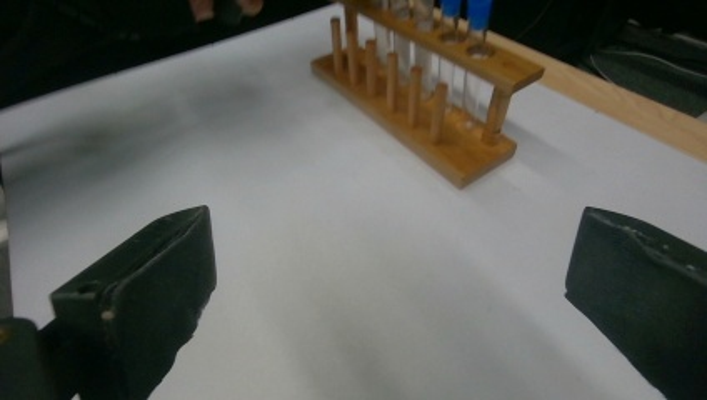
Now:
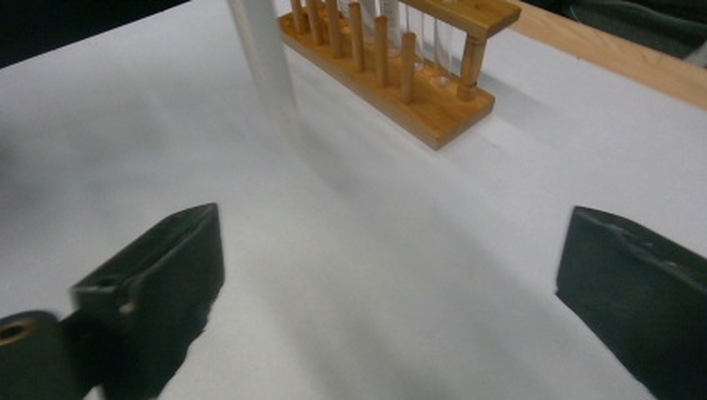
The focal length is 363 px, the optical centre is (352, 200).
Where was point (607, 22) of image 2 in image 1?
[626, 72]
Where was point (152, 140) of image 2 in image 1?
[198, 162]
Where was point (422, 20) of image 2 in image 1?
[453, 72]
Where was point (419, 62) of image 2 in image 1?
[448, 107]
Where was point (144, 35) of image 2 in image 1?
[194, 65]
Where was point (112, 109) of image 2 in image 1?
[163, 130]
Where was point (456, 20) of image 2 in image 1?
[484, 74]
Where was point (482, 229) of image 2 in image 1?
[501, 265]
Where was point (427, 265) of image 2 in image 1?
[448, 296]
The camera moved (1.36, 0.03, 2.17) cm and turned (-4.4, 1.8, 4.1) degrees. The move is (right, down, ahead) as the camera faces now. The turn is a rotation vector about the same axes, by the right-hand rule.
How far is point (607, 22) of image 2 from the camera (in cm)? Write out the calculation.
Same point in image 1: (626, 72)
Lens distortion: small
With the camera's turn undone = (626, 72) rotated by (4.4, -1.8, -4.1) degrees = (606, 24)
Parallax in y = 24 - 22 = 2 px, too small to triangulate
Estimated depth ≈ 145.8 cm
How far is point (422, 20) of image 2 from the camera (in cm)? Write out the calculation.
Same point in image 1: (453, 72)
Lens distortion: small
With the camera's turn undone = (453, 72) rotated by (4.4, -1.8, -4.1) degrees = (433, 34)
Parallax in y = 34 - 20 = 14 px
Pixels from centre = 34 - 200 = -166 px
Depth = (focal length * move down - pixels from centre * move ahead) / parallax = (363 * 0.03 - (-166) * 2.17) / 14 = (10.89 - (-360.22)) / 14 = 371.11 / 14 = 26.5 cm
